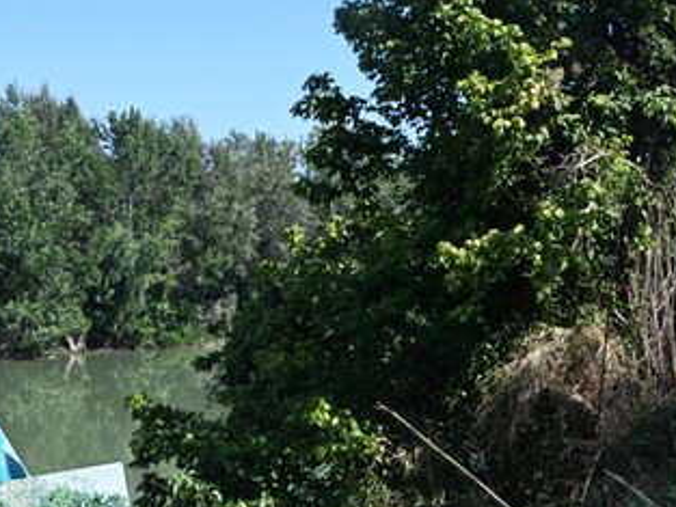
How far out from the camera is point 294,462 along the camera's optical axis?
10276 millimetres

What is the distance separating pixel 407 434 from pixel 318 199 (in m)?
3.16

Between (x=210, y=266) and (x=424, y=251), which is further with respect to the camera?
(x=210, y=266)

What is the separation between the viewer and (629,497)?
706cm

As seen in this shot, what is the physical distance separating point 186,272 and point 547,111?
41.4m

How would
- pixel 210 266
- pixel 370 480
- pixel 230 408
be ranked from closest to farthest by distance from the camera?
pixel 370 480
pixel 230 408
pixel 210 266

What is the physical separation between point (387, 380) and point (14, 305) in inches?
1289

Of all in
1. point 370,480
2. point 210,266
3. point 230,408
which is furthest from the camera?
point 210,266

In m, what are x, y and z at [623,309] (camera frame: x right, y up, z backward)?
(2.15, -0.43, -10.30)

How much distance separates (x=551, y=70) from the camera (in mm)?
10665

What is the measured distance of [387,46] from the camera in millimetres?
11189

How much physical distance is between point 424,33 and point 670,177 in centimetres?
230

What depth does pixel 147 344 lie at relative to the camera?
4810cm

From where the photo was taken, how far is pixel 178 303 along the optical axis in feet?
165

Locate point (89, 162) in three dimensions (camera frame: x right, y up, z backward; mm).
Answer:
(-9238, 3390, -48535)

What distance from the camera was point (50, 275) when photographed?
4287 cm

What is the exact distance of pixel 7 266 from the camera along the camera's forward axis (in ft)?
139

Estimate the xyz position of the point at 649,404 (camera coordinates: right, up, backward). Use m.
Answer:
(2.08, -1.02, -9.11)

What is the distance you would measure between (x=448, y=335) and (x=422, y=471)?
4.90 feet

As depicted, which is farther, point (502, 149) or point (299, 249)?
point (299, 249)

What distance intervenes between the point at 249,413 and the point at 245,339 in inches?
47.3

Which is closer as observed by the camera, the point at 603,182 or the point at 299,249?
the point at 603,182

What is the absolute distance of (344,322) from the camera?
36.3 feet
